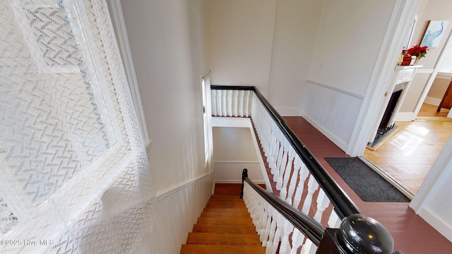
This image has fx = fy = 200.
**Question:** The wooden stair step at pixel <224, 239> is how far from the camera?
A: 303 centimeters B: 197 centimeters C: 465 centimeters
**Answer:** B

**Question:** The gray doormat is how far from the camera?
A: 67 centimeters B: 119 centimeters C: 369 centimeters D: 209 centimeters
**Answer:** D

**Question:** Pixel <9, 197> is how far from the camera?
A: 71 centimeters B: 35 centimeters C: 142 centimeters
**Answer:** A

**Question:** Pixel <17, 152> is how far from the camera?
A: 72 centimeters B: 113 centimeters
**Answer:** A

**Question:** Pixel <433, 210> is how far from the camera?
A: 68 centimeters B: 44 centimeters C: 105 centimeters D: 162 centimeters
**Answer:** D

